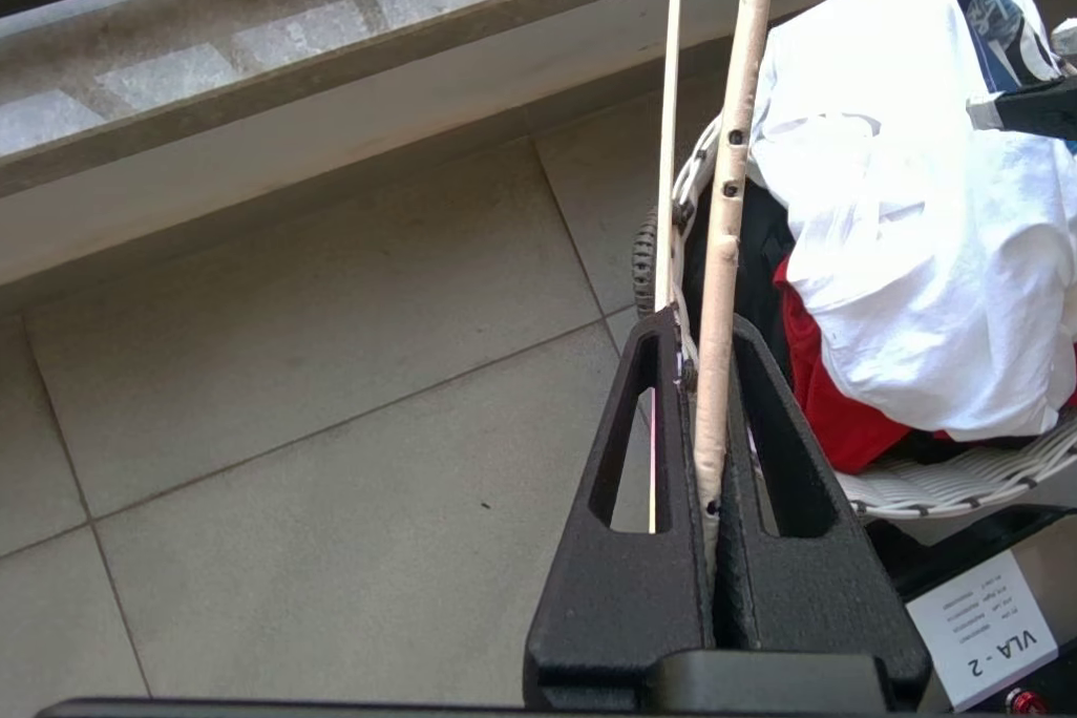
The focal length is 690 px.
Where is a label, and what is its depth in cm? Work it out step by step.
Position in the image: (982, 625)
Endpoints: (956, 578), (1009, 683)
Apparent span = √((1009 - 956)² + (683 - 578)²) = 118 px
True span ≈ 9.3 cm
Distance from the camera = focal length · true span / apparent span = 690 · 9.3 / 118 = 54.4 cm
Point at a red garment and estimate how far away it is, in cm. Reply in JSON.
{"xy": [856, 433], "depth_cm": 50.0}
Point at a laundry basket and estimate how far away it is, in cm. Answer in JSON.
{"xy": [898, 488], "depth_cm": 50.1}
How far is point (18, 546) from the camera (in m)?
0.710
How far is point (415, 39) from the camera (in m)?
0.542
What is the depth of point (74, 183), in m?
0.561
